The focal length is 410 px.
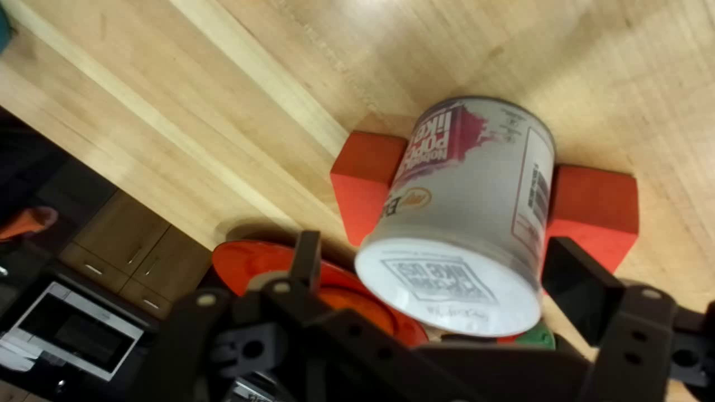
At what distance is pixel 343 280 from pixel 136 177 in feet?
0.847

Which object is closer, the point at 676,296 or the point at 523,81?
the point at 523,81

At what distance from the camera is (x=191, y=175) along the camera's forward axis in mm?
403

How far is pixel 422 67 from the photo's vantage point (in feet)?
0.673

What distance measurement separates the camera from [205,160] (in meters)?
0.368

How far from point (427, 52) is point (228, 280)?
436 mm

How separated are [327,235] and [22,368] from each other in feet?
9.255

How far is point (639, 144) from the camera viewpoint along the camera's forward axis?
193mm

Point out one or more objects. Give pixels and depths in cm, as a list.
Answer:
- table (224, 129): 31.6 cm

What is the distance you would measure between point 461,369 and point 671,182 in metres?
0.182

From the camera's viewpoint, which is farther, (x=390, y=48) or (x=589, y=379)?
(x=390, y=48)

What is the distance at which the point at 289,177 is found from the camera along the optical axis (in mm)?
337

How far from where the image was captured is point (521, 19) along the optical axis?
0.169 meters

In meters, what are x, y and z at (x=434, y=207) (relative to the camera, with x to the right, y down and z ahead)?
(0.032, 0.003, 0.169)

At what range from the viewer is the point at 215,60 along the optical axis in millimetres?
257

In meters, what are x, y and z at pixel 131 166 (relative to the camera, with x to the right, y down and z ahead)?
(-0.242, -0.037, 0.437)

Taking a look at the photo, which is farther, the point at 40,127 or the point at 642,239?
the point at 40,127

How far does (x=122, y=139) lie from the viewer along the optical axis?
39.6 cm
